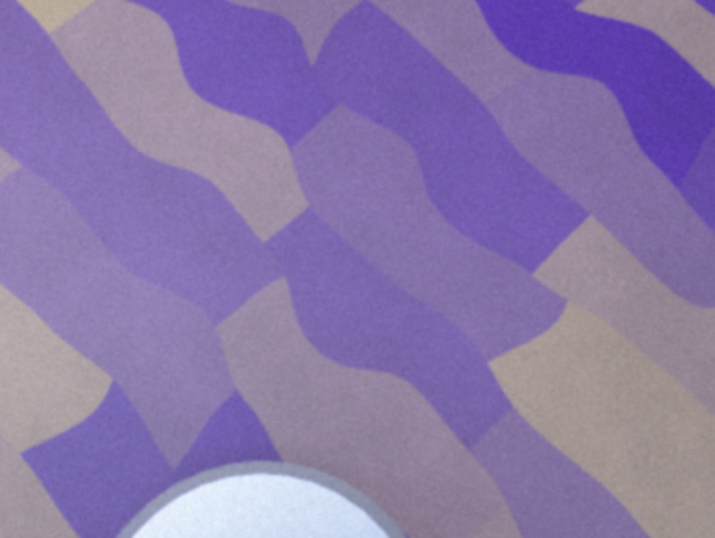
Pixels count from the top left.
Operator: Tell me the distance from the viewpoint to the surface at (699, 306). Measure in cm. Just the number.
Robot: 30.8
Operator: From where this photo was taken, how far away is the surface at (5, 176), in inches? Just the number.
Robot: 12.3
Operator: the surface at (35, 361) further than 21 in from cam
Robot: No
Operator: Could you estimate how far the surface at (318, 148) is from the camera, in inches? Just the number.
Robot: 12.6
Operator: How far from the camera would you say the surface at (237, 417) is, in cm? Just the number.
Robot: 28.9
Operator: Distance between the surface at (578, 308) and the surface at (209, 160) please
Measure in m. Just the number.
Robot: 0.121
